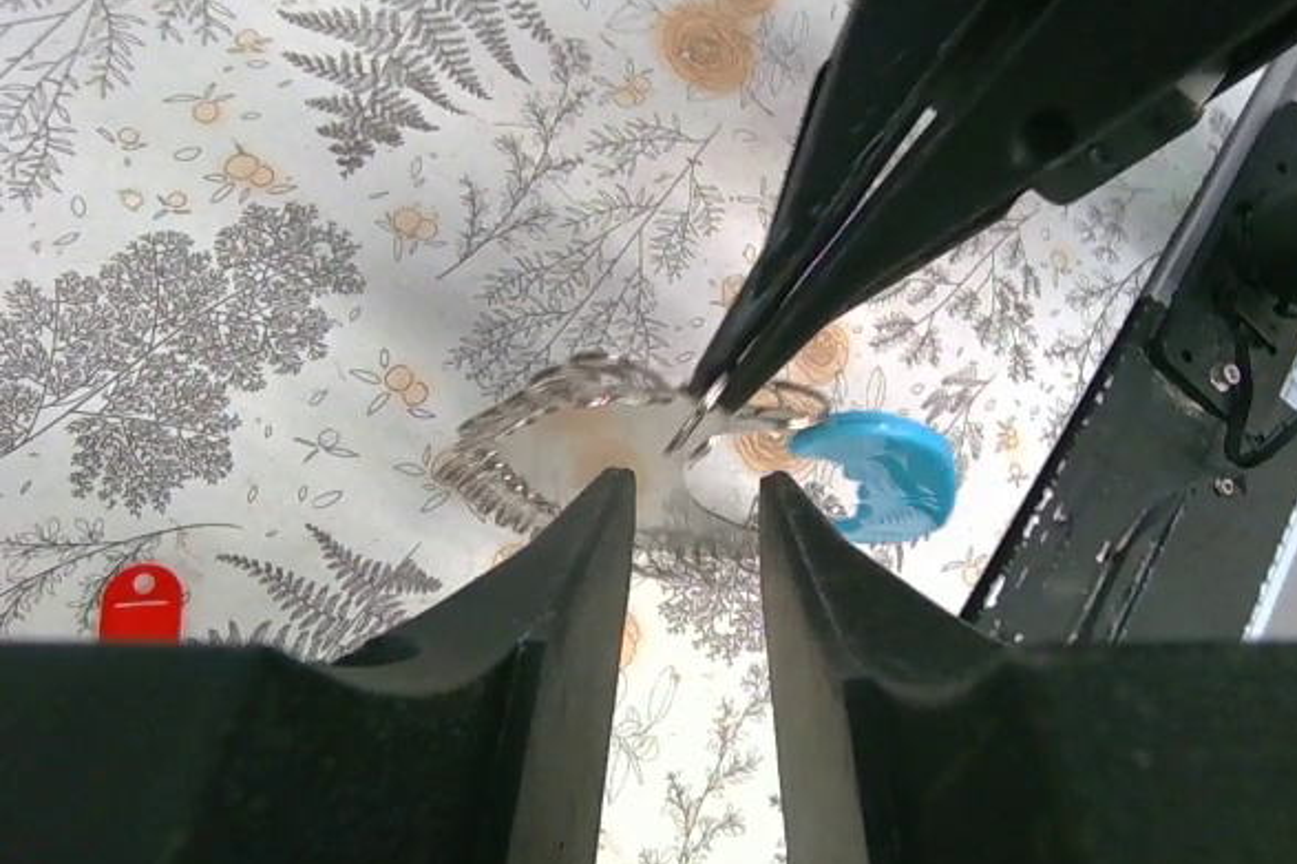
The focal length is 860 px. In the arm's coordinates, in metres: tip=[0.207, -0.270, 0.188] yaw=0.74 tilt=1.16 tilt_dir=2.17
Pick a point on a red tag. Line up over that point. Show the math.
Red tag: pixel (140, 608)
Where the gripper would land: (548, 548)
Offset right in the picture: about -0.126 m
Offset up in the picture: about -0.021 m
Picture right, in the arm's axes = (cos(yaw), sin(yaw)) = (cos(0.74), sin(0.74)) = (0.738, 0.674)
Picture up, in the arm's axes = (-sin(yaw), cos(yaw)) = (-0.674, 0.738)
Move = offset right * picture right + offset up * picture up = -0.126 * (0.738, 0.674) + (-0.021) * (-0.674, 0.738) = (-0.079, -0.100) m
Goal = tip + move = (0.207, -0.270) + (-0.079, -0.100) = (0.128, -0.370) m
Distance to move = sqrt((-0.079)^2 + (-0.100)^2) = 0.127 m
Lined up to begin with (within 0.02 m)? 0.127 >= 0.02, so no
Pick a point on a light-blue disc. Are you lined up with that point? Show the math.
Light-blue disc: pixel (900, 462)
Where the gripper would land: (548, 548)
Offset right in the picture: about 0.060 m
Offset up in the picture: about 0.010 m
Picture right, in the arm's axes = (cos(yaw), sin(yaw)) = (cos(0.74), sin(0.74)) = (0.738, 0.674)
Picture up, in the arm's axes = (-sin(yaw), cos(yaw)) = (-0.674, 0.738)
Move = offset right * picture right + offset up * picture up = 0.060 * (0.738, 0.674) + 0.010 * (-0.674, 0.738) = (0.038, 0.048) m
Goal = tip + move = (0.207, -0.270) + (0.038, 0.048) = (0.245, -0.222) m
Distance to move = sqrt(0.038^2 + 0.048^2) = 0.061 m
Lined up (within 0.02 m)? 0.061 >= 0.02, so no
